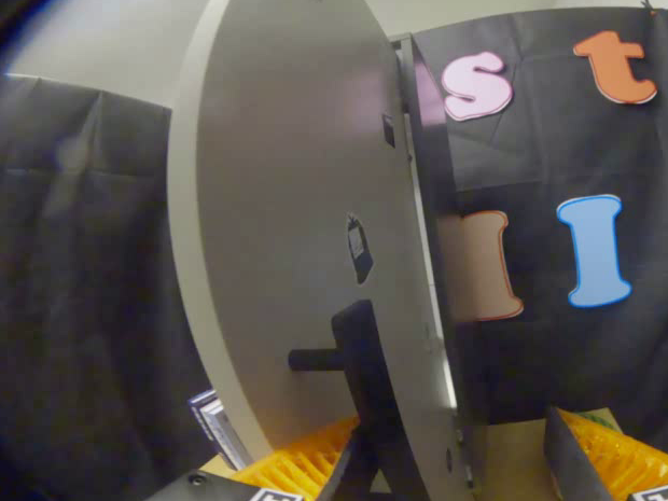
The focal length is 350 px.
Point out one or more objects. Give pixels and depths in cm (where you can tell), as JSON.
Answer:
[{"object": "shoe cabinet door", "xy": [282, 196]}, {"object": "dark strip", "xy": [428, 143], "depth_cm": 43.5}]

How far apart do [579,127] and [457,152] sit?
0.32m

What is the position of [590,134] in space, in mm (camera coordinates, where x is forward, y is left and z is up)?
(608, -548, 329)

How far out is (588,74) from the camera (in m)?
0.58

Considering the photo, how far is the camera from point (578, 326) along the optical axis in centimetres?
67.2

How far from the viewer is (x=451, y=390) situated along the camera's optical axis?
17.70 inches

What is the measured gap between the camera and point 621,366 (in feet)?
1.98

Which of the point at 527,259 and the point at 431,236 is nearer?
the point at 431,236

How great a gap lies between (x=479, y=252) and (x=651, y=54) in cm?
76.2

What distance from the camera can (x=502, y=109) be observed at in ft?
2.46

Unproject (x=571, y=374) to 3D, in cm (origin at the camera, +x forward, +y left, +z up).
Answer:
(68.8, -57.5, -36.7)

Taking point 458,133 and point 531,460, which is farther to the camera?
point 458,133

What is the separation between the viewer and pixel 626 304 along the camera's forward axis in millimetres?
591

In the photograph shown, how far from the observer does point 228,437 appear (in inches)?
28.57

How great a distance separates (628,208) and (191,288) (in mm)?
828

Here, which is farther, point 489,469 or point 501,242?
point 501,242

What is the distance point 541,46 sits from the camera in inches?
25.59

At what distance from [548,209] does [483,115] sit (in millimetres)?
329
